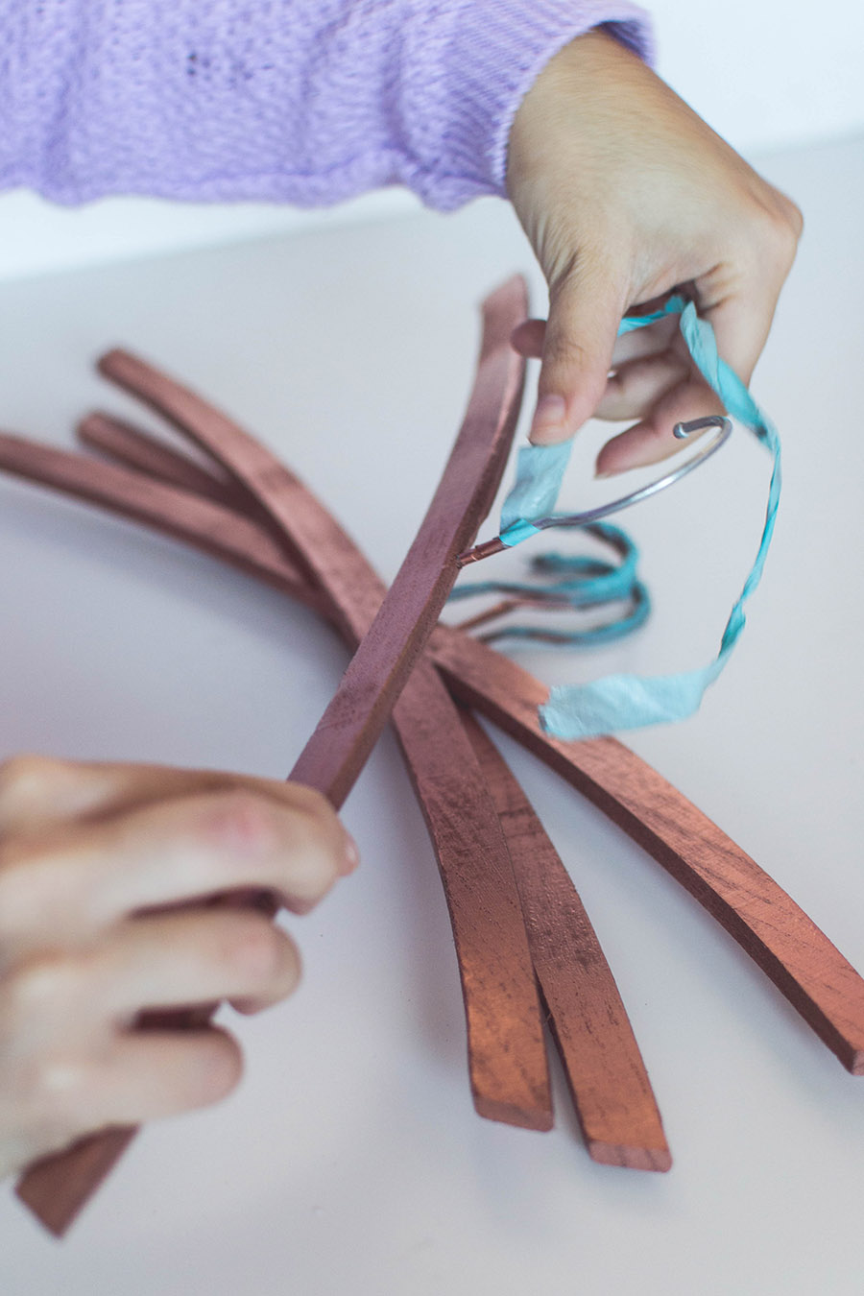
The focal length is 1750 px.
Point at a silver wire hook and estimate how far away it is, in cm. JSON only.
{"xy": [625, 499], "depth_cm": 46.7}
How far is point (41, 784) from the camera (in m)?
0.34
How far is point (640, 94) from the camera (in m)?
0.48
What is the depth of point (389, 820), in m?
0.50
